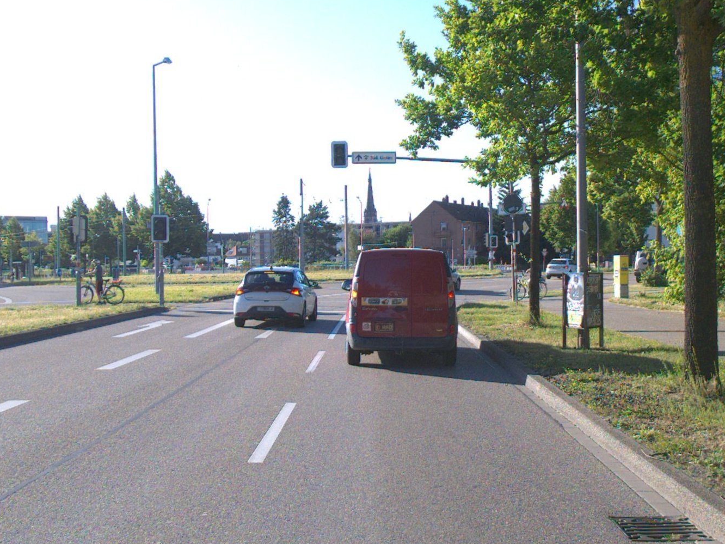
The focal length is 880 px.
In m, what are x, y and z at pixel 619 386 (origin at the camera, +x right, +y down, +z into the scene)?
(2.97, 1.26, 10.06)

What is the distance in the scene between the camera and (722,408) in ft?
27.3

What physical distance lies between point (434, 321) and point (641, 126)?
7146 millimetres

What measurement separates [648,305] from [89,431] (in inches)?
827

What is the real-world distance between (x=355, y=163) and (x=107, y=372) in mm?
23135

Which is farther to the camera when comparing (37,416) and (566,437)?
(37,416)

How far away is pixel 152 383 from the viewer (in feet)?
37.9

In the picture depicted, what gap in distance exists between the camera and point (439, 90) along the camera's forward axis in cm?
1810

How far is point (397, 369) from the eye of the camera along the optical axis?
13159 millimetres

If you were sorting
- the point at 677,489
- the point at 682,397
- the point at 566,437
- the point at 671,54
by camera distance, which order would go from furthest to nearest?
1. the point at 671,54
2. the point at 682,397
3. the point at 566,437
4. the point at 677,489

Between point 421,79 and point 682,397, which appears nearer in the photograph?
point 682,397

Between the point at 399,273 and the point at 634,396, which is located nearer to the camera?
the point at 634,396

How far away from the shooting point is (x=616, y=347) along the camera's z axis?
571 inches

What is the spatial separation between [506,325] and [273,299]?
562cm

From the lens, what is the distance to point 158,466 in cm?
681

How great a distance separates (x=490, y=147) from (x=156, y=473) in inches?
628

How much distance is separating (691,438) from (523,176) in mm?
13075

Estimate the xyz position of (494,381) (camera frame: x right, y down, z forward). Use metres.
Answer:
(1.80, 1.43, 11.95)

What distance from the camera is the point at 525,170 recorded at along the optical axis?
64.9 ft

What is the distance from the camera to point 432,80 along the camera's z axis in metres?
18.0

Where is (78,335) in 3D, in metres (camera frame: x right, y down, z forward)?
(-6.11, 1.30, 19.18)

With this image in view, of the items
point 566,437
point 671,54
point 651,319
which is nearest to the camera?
point 566,437

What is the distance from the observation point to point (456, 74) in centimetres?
1804
